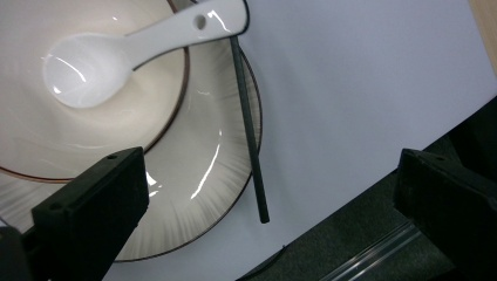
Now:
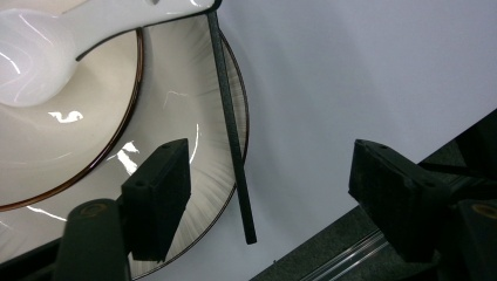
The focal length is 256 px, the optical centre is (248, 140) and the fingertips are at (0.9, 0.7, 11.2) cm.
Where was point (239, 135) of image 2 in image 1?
[254, 131]
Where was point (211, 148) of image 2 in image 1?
[230, 143]
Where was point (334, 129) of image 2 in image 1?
[335, 128]
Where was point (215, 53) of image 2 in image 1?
[235, 64]
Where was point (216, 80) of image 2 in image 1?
[235, 85]
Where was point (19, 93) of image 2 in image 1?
[82, 97]
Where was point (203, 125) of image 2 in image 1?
[224, 124]
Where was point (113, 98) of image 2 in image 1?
[151, 102]
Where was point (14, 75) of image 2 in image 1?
[80, 83]
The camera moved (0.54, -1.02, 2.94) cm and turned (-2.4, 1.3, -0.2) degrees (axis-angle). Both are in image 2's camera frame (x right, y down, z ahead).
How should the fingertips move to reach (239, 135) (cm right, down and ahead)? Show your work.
Match in image 1: (254, 131)
Lens distortion: small
Without the rotation = (254, 131) rotated by (2.4, -1.3, 0.2) degrees = (248, 120)
Shift in y = 120 - 135 = -15 px
Pixels from centre = 120 - 140 = -20 px
Depth = (focal length * move down - pixels from centre * move ahead) / shift = (256 * (-1.02) - (-20) * 2.94) / (-15) = (-261.12 - (-58.8)) / (-15) = -202.32 / (-15) = 13.5 cm
Right of the camera = (x - centre x) * depth / focal length = (239 - 248) * 13.5 / 256 = -0.5 cm
Down from the camera = (y - centre y) * depth / focal length = (135 - 140) * 13.5 / 256 = -0.3 cm
Offset = (right, down, depth) - fingertips = (-0.5, -0.3, 13.5) - (0.9, 0.7, 11.2) = (-1.4, -1.0, 2.3) cm
Would closing now pinch that exact spot? no
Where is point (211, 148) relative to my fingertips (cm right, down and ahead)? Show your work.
Match in image 1: (230, 143)
Lens distortion: small
Without the rotation = (230, 143) rotated by (2.4, -1.3, 0.2) degrees = (224, 132)
Shift in y = 132 - 148 = -16 px
Pixels from centre = 132 - 140 = -8 px
Depth = (focal length * move down - pixels from centre * move ahead) / shift = (256 * (-1.02) - (-8) * 2.94) / (-16) = (-261.12 - (-23.52)) / (-16) = -237.6 / (-16) = 14.8 cm
Right of the camera = (x - centre x) * depth / focal length = (211 - 248) * 14.8 / 256 = -2.1 cm
Down from the camera = (y - centre y) * depth / focal length = (148 - 140) * 14.8 / 256 = 0.5 cm
Offset = (right, down, depth) - fingertips = (-2.1, 0.5, 14.8) - (0.9, 0.7, 11.2) = (-3.0, -0.2, 3.6) cm
Would closing now pinch that exact spot? no
